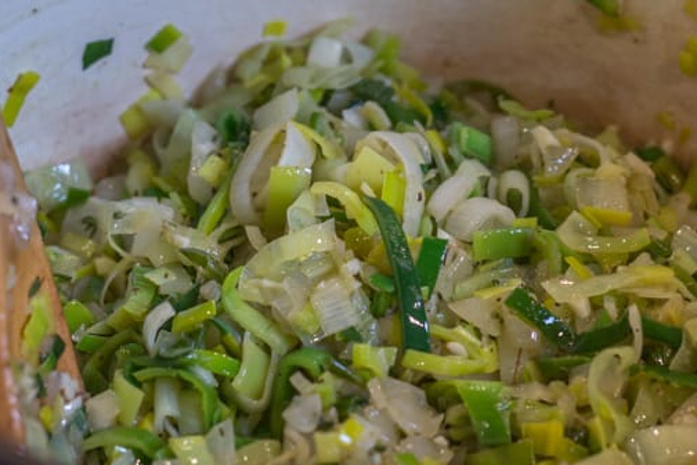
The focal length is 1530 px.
the surface at (188,449) depth value (millimeters):
347
the green leek piece at pixel (403,277) observed depth (millimeters):
376
dist the green leek piece at pixel (403,277) to the surface at (67,269) (millimeters):
94
point-to-point distance the surface at (188,449)–the surface at (163,76) (millimeters):
135
